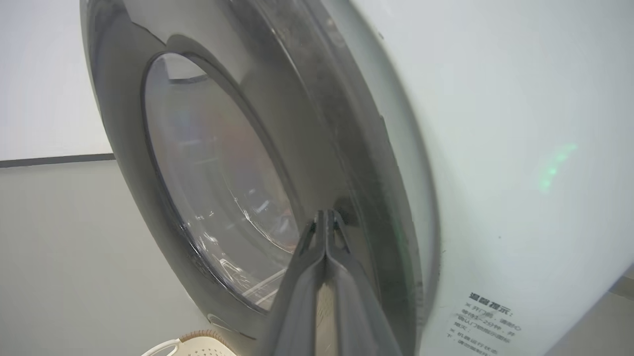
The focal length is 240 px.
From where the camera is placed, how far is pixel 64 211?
93.7 centimetres

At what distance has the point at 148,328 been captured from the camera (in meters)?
0.567

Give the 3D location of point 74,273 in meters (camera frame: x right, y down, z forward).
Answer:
(-0.711, 0.286, 0.688)

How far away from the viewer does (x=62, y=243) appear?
792 mm

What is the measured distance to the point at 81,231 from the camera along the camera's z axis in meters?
0.844

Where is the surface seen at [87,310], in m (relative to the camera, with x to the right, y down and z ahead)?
(-0.579, 0.340, 0.592)

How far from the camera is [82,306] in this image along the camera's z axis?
60.1cm

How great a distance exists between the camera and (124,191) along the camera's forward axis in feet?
3.528

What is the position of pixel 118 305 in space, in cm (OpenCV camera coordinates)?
(-50.9, 33.4, 61.3)

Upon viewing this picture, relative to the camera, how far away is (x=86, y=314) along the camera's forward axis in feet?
1.914

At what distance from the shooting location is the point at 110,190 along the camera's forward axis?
108.1cm

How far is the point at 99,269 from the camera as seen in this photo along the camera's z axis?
0.708 meters
